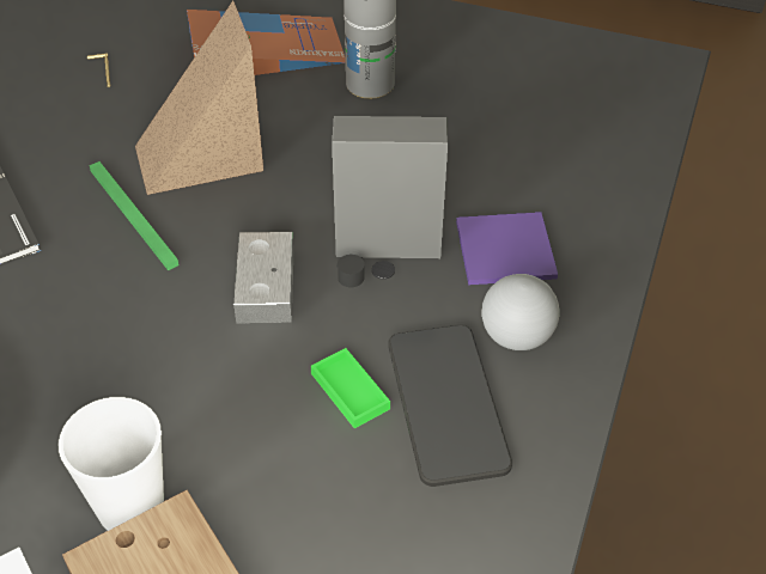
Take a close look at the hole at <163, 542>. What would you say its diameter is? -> 0.9cm
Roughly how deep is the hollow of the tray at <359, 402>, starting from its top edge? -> 0.8cm
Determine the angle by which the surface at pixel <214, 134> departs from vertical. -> 0°
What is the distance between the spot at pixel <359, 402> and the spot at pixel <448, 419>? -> 7.5cm
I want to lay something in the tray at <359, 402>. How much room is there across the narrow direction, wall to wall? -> 2.9cm
